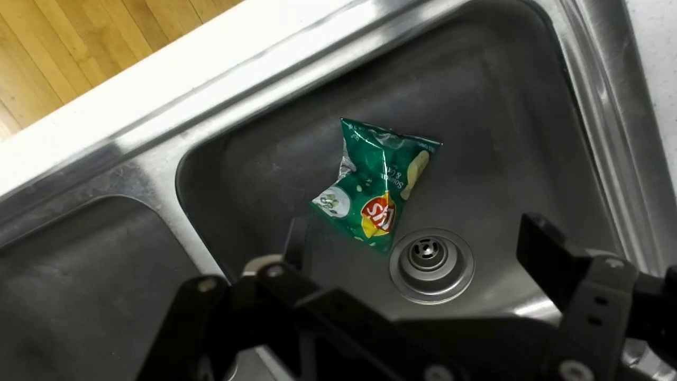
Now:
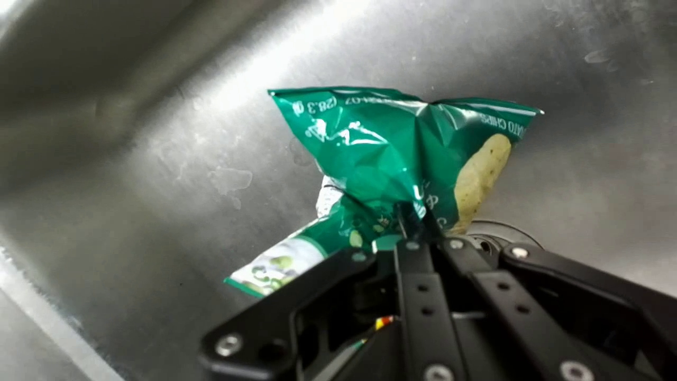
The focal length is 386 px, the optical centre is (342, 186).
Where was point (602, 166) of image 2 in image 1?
[501, 202]
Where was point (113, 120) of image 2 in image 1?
[228, 152]
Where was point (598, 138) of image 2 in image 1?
[500, 187]
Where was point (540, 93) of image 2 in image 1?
[473, 161]
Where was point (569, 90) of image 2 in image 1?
[487, 162]
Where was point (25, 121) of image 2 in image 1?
[205, 155]
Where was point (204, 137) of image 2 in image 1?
[279, 166]
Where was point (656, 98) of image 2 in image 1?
[527, 170]
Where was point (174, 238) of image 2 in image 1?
[251, 228]
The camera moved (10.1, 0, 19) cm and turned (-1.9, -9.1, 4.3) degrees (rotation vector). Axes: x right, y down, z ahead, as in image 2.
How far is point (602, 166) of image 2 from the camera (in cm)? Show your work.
In image 1: (501, 202)
Lens distortion: small
Without the rotation = (501, 202) rotated by (1.9, 9.1, -4.3) degrees = (579, 175)
Shift in x = 579 − 602 = -23 px
Pixels from centre = 579 − 342 = 237 px
Depth = (focal length × move right − pixels from centre × move ahead) / shift = (386 × 10.1 − 237 × 19) / (-23) = (3898.6 − 4503) / (-23) = -604.4 / (-23) = 26.3 cm
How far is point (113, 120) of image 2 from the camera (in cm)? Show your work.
In image 1: (228, 152)
Lens distortion: small
Without the rotation = (228, 152) rotated by (1.9, 9.1, -4.3) degrees = (289, 147)
Shift in x = 289 − 113 = 176 px
Pixels from centre = 289 − 342 = -53 px
Depth = (focal length × move right − pixels from centre × move ahead) / shift = (386 × 10.1 − (-53) × 19) / 176 = (3898.6 − (-1007)) / 176 = 4905.6 / 176 = 27.9 cm
